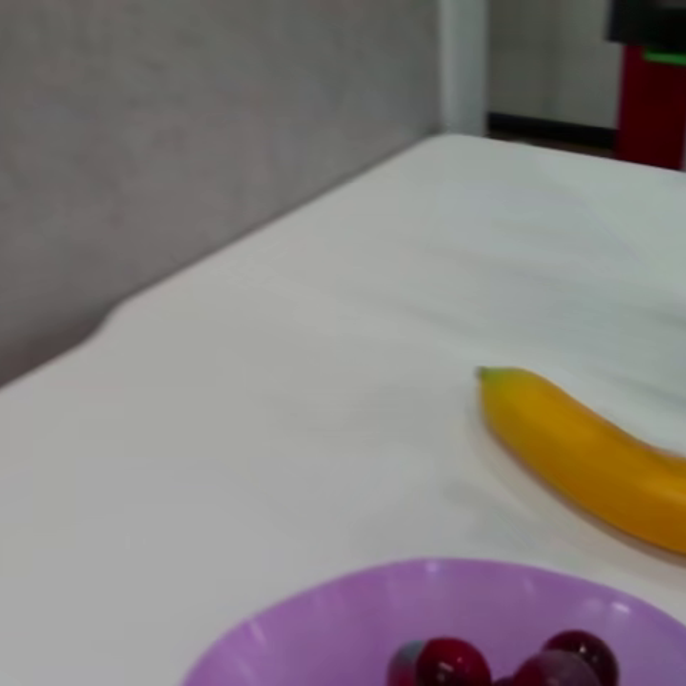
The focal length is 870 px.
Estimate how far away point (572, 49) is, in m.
2.76
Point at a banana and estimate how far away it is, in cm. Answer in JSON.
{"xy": [620, 466], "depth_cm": 39.8}
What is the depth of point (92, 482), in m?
0.48
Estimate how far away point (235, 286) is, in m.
0.64
